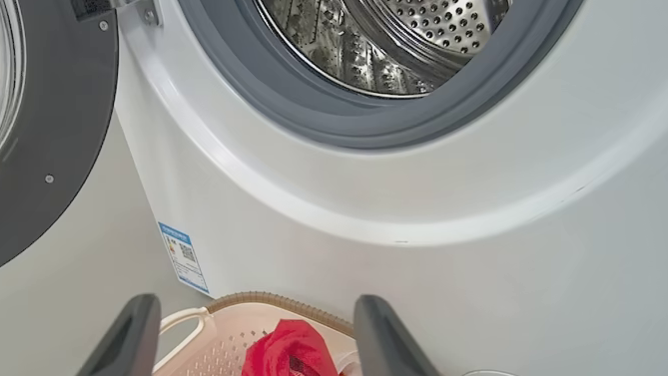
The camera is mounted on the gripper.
From the viewpoint of this photo, point x=564, y=116 is 326 millimeters away.
Weighing point x=96, y=103 against point x=517, y=150 for camera distance, the nearer is point x=517, y=150.
Measured from the camera, point x=598, y=161 is 318 millimeters away.
The depth of point x=69, y=155 is 460 millimeters.
